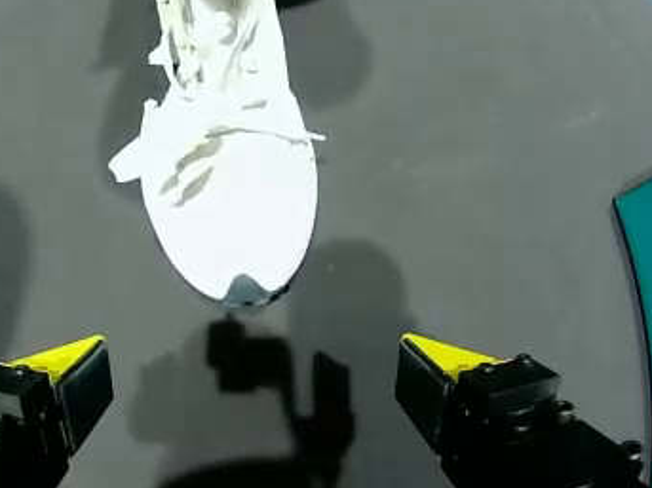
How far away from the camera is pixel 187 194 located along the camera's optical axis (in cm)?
20.2

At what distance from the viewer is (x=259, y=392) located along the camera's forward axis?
236 millimetres

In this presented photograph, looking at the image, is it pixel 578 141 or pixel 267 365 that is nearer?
pixel 267 365

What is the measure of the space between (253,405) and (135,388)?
76mm

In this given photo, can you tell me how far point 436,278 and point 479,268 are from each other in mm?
35

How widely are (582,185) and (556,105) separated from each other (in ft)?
0.25

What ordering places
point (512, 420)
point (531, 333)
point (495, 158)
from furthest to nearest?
point (495, 158) > point (531, 333) > point (512, 420)

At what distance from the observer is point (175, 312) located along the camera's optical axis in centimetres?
24.0

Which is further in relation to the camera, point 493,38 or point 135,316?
point 493,38

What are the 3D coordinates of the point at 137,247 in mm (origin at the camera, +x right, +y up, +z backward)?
(-123, -4, -245)

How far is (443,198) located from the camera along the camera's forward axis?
275mm

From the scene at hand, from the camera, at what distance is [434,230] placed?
0.27 metres

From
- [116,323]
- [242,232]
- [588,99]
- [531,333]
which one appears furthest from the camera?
[588,99]

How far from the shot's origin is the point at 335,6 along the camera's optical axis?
30.4 centimetres

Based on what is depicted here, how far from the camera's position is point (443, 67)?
30.0 centimetres

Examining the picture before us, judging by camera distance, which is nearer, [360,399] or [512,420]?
[512,420]

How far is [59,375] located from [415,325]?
0.711 feet

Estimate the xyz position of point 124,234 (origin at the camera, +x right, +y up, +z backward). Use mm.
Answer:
(-134, 4, -246)

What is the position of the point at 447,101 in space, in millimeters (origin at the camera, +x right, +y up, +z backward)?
(99, 108, -293)

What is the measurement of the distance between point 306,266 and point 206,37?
0.15 m

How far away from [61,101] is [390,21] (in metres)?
0.29

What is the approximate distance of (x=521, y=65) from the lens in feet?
1.02

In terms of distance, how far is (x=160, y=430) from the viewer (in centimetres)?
22.3
